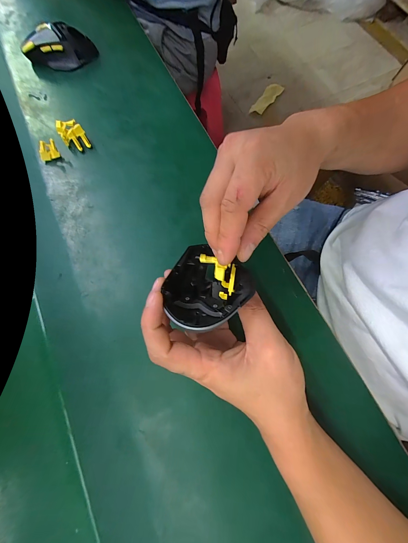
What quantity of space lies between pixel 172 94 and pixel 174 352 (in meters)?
0.407

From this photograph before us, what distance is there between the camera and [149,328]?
17.4 centimetres

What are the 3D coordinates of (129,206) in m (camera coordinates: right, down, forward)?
(-0.103, -0.090, 0.325)

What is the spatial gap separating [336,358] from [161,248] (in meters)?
0.251

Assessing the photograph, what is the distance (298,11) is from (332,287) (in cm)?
203.1

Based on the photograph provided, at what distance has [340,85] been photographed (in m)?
1.338

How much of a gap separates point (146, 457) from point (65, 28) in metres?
0.613

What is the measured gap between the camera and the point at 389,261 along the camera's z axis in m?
0.260

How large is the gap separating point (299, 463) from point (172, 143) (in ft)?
1.321

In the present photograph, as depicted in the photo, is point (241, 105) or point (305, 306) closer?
point (305, 306)

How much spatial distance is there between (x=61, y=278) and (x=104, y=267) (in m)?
0.053

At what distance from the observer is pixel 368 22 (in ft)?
4.502

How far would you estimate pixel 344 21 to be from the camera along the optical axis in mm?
1365

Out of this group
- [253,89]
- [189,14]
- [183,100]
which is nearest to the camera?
[183,100]

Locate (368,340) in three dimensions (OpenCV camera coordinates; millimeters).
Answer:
(194, 82, 278)

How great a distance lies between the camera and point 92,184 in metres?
0.336

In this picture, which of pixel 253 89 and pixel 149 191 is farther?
pixel 253 89

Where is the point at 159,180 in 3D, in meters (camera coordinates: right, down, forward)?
(-0.064, -0.131, 0.339)

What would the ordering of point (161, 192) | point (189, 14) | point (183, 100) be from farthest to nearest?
point (189, 14), point (183, 100), point (161, 192)

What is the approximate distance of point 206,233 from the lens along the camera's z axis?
0.211 meters

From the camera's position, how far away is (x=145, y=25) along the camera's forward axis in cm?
56.2

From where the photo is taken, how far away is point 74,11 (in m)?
0.445

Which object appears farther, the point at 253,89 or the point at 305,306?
the point at 253,89
